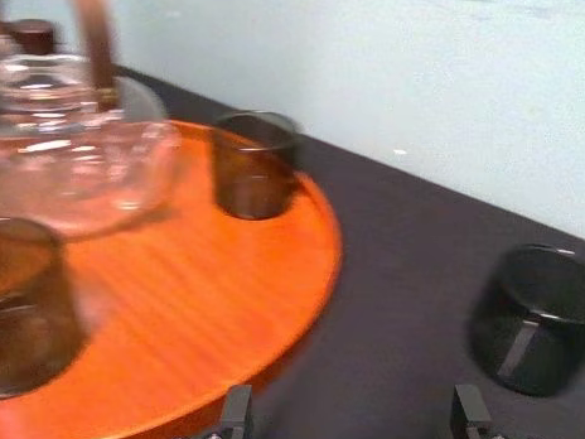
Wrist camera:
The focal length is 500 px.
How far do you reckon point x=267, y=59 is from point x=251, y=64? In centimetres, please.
2.4 cm
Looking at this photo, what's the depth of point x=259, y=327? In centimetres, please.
28.8 cm or so.
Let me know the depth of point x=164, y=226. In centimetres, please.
Point x=164, y=226 sits about 36.4 cm away.
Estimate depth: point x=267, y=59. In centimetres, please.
I'd say 53.3 cm.
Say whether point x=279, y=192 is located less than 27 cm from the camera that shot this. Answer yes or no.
no
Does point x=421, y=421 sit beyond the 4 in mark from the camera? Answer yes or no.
yes
